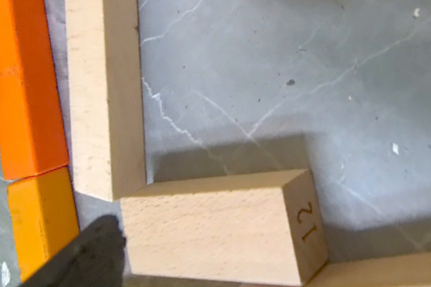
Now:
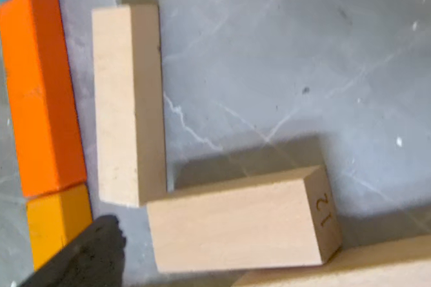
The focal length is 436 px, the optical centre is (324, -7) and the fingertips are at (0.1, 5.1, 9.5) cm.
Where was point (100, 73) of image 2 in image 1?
[74, 54]
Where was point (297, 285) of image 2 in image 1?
out of view
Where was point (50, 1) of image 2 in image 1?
out of view
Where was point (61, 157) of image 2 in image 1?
[40, 141]
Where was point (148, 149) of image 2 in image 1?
[123, 139]
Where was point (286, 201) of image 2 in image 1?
[263, 210]
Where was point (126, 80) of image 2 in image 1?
[99, 62]
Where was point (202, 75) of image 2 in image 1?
[182, 59]
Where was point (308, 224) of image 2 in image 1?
[286, 238]
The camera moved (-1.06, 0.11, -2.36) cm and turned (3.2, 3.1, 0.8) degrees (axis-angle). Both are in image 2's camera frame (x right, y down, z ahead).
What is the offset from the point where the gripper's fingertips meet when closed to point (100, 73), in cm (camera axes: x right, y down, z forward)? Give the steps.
In image 1: (74, 54)
Lens distortion: small
Corrected for the turn = (74, 54) rotated by (-3.2, -3.1, -0.8) degrees = (40, 85)
Shift in x = 40 - 100 = -60 px
Pixels from centre = 40 - 324 = -284 px
Depth = (focal length * move right - pixels from centre * move ahead) / shift = (436 * (-1.06) - (-284) * (-2.36)) / (-60) = (-462.16 - 670.24) / (-60) = -1132.4 / (-60) = 18.9 cm
Right of the camera ≈ -9.8 cm
Down from the camera ≈ 3.3 cm
Offset = (right, down, depth) - fingertips = (-9.8, 3.3, 18.9) - (0.1, 5.1, 9.5) = (-9.9, -1.8, 9.4) cm
Would closing now pinch that exact spot? no
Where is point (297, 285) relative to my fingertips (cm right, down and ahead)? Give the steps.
In image 1: out of view, so can't triangulate
Depth ≈ 14.0 cm
Right of the camera ≈ -0.9 cm
Down from the camera ≈ 8.8 cm
Offset = (right, down, depth) - fingertips = (-0.9, 8.8, 14.0) - (0.1, 5.1, 9.5) = (-1.0, 3.7, 4.5) cm
Would closing now pinch that exact spot? no
